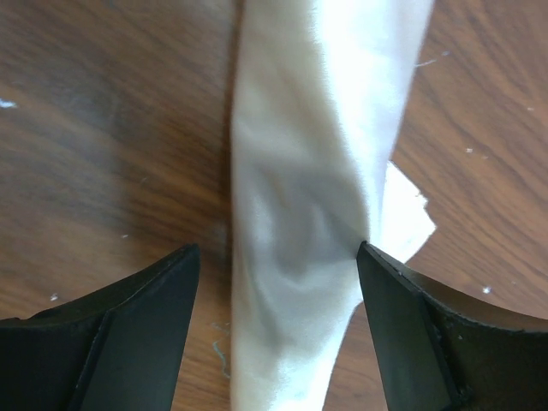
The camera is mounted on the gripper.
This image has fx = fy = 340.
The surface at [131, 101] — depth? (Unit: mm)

131

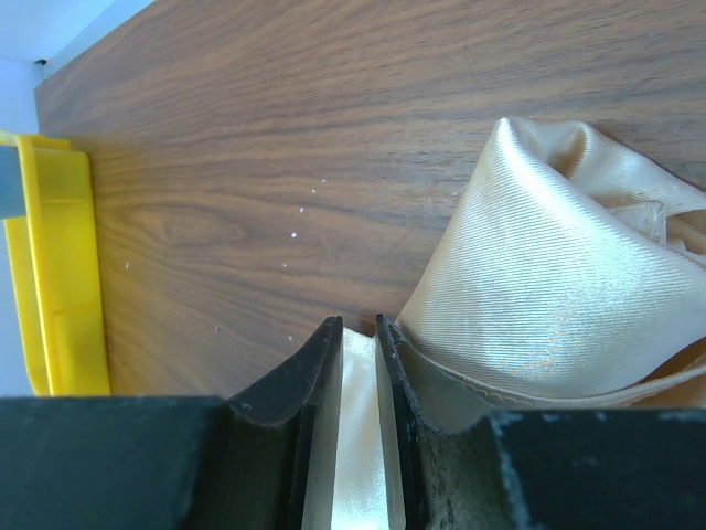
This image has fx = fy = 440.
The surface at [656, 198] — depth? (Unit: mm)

99

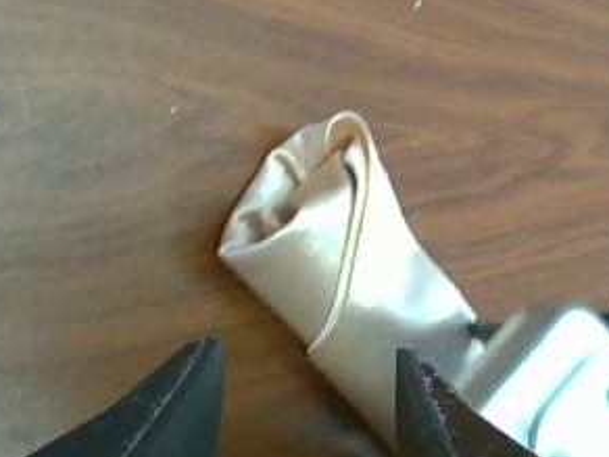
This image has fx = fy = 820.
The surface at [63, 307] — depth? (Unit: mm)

258

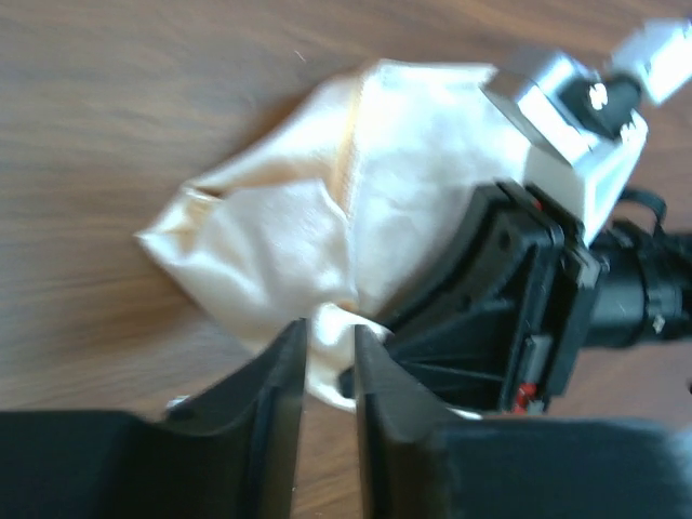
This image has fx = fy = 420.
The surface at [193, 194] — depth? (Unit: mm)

179

